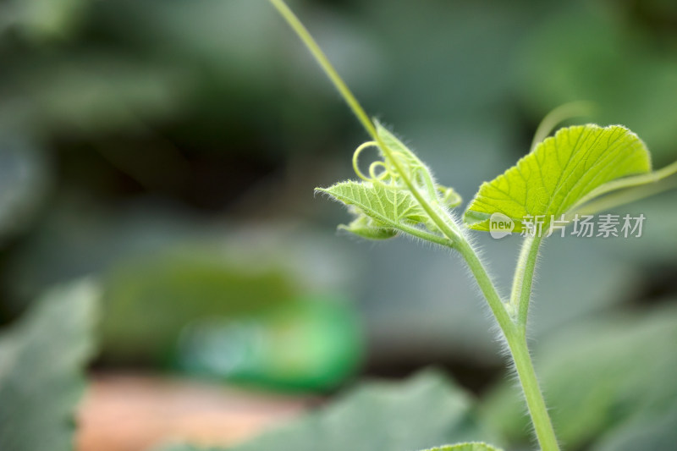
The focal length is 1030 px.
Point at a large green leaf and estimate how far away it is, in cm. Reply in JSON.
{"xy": [558, 175], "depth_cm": 22.8}
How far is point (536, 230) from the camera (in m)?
0.234
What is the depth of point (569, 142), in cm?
22.4
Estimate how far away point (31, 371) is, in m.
0.320
